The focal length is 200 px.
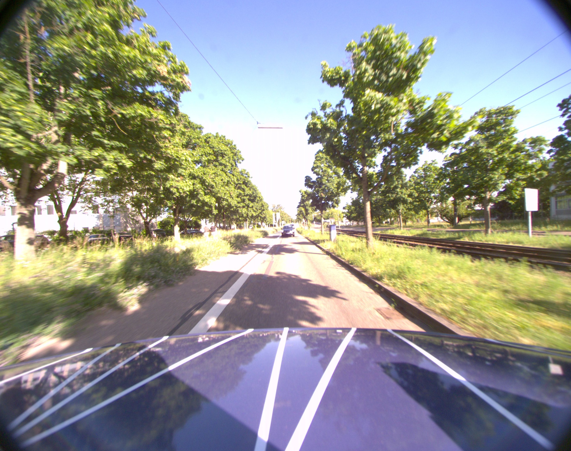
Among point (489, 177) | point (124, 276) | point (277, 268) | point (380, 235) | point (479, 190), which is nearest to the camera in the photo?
point (124, 276)

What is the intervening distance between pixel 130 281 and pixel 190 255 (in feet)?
10.8

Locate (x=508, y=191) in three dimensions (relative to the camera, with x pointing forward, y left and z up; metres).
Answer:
(26.55, -29.43, 4.83)

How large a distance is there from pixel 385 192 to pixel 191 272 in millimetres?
26562

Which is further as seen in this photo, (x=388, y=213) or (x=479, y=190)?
(x=388, y=213)

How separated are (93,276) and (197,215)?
2592cm

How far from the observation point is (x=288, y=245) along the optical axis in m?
16.3

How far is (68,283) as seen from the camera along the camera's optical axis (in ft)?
12.6

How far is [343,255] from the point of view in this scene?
8.51m

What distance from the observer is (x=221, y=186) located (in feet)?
61.4

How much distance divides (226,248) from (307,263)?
551cm

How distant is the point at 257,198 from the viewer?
3229 centimetres

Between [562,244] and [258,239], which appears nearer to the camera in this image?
[562,244]

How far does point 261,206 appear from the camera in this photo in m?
55.1

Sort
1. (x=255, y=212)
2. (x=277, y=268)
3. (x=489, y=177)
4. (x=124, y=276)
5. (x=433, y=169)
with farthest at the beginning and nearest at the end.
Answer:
(x=255, y=212) > (x=433, y=169) > (x=489, y=177) > (x=277, y=268) > (x=124, y=276)

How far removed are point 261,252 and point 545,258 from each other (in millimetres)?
13612

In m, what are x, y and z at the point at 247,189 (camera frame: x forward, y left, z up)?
(31.19, 6.04, 5.98)

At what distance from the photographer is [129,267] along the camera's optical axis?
5409 mm

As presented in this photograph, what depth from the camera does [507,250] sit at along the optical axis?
10.8 meters

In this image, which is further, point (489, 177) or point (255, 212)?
point (255, 212)

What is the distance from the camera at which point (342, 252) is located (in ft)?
30.6

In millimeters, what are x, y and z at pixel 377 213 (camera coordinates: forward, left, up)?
(60127, -27347, 4248)

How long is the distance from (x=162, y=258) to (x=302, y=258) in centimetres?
602
